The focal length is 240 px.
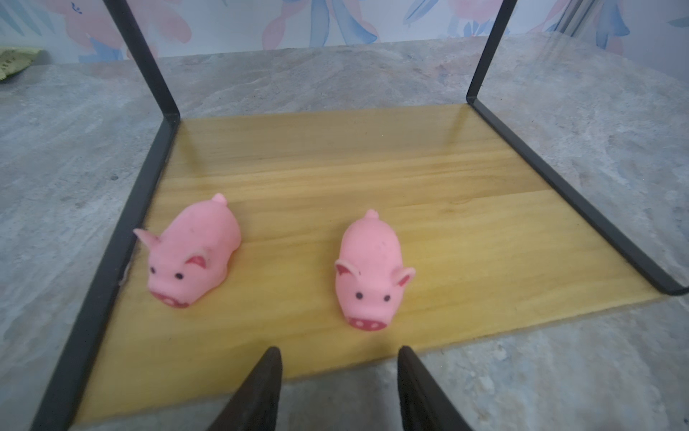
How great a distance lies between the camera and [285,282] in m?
0.12

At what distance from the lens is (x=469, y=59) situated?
1.159ft

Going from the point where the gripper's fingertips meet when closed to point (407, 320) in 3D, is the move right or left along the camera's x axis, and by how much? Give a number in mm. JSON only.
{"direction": "right", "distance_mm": 33}

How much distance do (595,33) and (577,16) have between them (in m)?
0.05

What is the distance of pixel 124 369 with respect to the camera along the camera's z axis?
0.10 meters

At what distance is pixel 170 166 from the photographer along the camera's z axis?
17.3 centimetres

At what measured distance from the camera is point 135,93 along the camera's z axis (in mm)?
255

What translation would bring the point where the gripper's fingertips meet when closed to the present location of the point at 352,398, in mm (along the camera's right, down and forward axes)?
(6, 21, 10)

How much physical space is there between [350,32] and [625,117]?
37.0 centimetres

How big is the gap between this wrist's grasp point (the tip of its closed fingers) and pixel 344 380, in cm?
2.1

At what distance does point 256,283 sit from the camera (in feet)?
0.40

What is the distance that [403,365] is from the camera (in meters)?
0.09

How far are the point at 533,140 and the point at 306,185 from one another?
227 mm

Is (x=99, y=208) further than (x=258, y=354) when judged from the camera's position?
Yes

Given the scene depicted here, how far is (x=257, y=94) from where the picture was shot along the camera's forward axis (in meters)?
0.26

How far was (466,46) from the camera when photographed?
0.39 m

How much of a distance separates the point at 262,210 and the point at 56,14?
379mm

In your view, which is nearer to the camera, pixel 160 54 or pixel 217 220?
pixel 217 220

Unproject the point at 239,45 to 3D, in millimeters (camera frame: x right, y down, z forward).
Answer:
(-146, -242, 355)

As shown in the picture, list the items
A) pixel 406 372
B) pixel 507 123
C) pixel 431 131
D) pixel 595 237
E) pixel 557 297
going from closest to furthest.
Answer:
1. pixel 406 372
2. pixel 557 297
3. pixel 595 237
4. pixel 431 131
5. pixel 507 123

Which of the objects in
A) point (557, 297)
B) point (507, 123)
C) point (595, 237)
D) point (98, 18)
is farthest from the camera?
point (98, 18)

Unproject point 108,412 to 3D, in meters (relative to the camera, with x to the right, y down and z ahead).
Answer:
(-0.087, 0.067, 0.090)

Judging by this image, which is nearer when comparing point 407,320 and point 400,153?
point 407,320

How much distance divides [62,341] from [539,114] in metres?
0.41

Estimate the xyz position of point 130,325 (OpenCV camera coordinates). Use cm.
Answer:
(-9.4, 4.4, 10.8)

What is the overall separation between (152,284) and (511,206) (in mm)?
207

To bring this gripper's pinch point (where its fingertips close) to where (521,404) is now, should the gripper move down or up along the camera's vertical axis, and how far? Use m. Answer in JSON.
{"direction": "down", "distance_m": 0.024}
